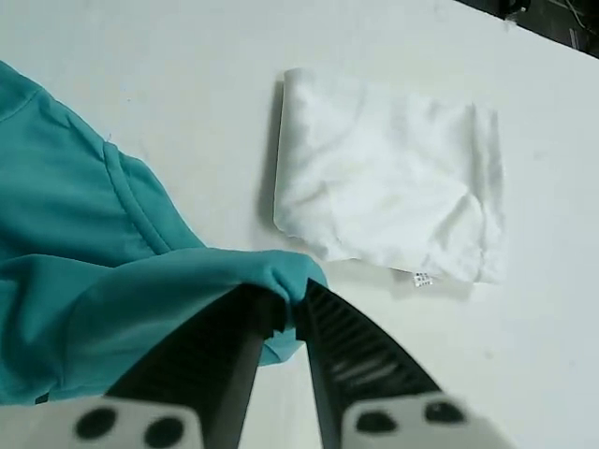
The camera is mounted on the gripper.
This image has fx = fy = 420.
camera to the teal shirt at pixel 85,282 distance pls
19.4 centimetres
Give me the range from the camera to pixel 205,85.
27.7 centimetres
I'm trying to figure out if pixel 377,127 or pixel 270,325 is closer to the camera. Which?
pixel 270,325
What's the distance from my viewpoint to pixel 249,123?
27.8 centimetres
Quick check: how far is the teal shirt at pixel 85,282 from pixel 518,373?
26.5 centimetres
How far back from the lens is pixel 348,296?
26.0 centimetres
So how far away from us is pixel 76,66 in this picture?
25.4 centimetres
